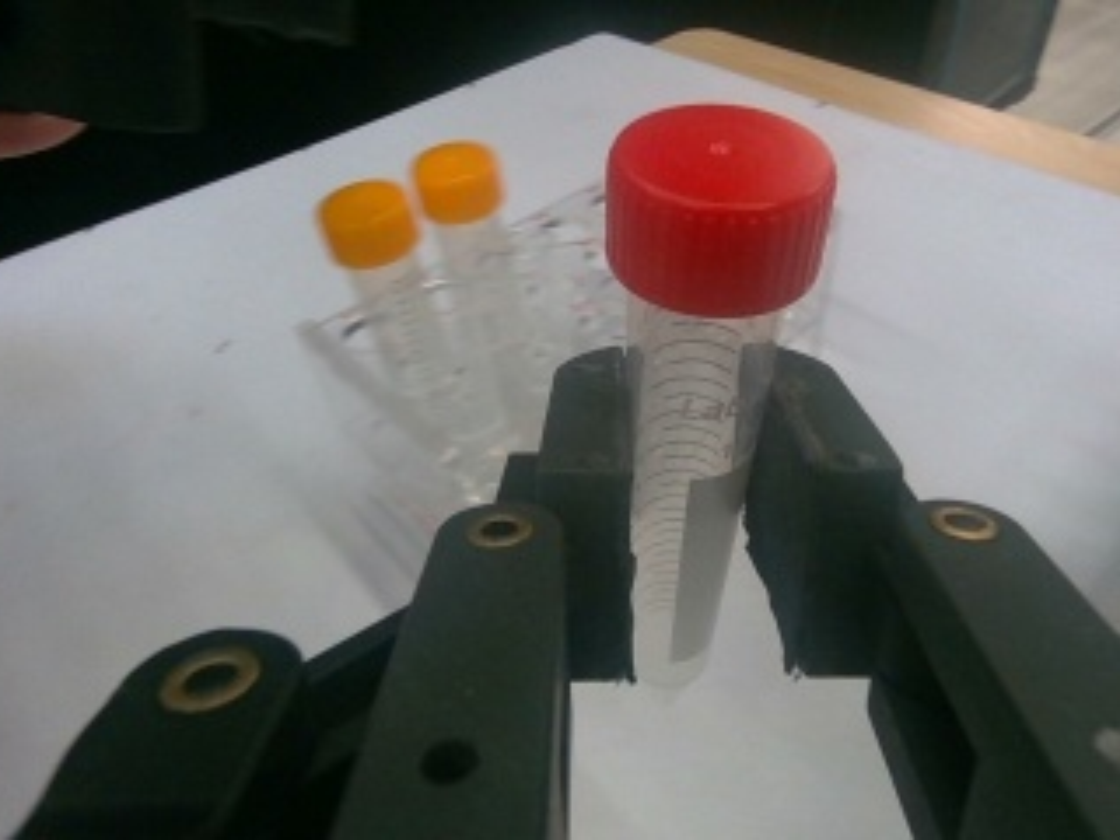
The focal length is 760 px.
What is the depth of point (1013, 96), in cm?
180.8
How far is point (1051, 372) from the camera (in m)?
0.29
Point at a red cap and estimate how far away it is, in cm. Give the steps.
Pixel: (719, 166)
Edges: (610, 211), (831, 211)
Size in the image = 831 - 610 = 221 px
Real size ≈ 1.8 cm
Depth = focal length · real size / size in the image = 760 · 1.8 / 221 = 6.2 cm
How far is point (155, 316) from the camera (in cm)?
34.5
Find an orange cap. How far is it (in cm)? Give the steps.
Pixel: (369, 222)
Edges: (325, 239), (412, 210)
Size in the image = √((412 - 325)² + (239 - 210)²) = 92 px
Real size ≈ 1.9 cm
Depth = focal length · real size / size in the image = 760 · 1.9 / 92 = 15.7 cm
